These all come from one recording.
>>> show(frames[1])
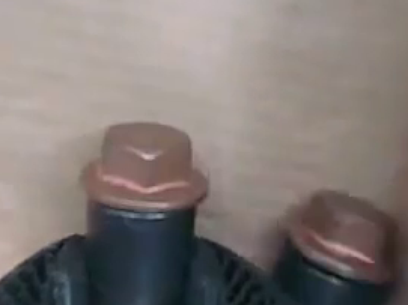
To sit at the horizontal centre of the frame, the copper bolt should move left.
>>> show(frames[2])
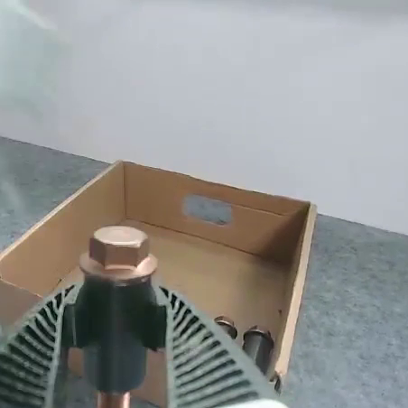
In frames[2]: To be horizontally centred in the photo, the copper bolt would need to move right.
